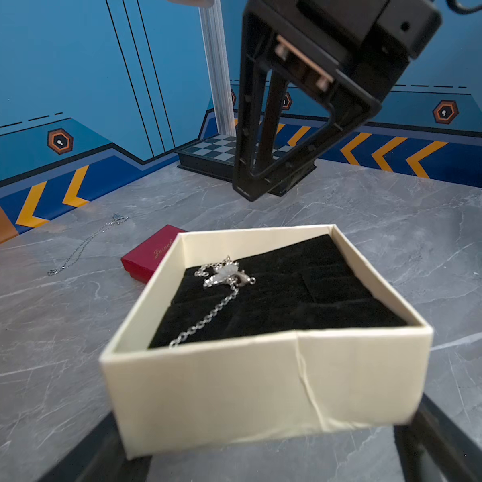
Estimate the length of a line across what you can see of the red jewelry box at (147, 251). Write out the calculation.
True size: about 8.5 cm
Edges: (130, 275), (167, 224)
Size in pixels = sqrt((167 - 130)^2 + (275 - 224)^2) = 63 px
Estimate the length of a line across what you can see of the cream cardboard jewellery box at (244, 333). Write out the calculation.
True size: about 7.9 cm
Edges: (103, 352), (416, 312)
Size in pixels = sqrt((416 - 103)^2 + (352 - 312)^2) = 316 px
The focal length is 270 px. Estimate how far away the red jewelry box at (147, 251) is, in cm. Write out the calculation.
Distance = focal length * true size / size in pixels = 270 * 8.5 / 63 = 36.4 cm
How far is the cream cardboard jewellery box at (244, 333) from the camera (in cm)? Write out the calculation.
Distance = focal length * true size / size in pixels = 270 * 7.9 / 316 = 6.8 cm
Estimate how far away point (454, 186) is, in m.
0.540
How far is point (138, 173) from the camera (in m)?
0.692
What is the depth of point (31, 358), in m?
0.288
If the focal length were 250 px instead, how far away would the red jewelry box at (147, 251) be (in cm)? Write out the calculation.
Distance = focal length * true size / size in pixels = 250 * 8.5 / 63 = 33.7 cm
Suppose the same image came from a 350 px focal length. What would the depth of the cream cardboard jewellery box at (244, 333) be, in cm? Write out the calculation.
Distance = focal length * true size / size in pixels = 350 * 7.9 / 316 = 8.8 cm
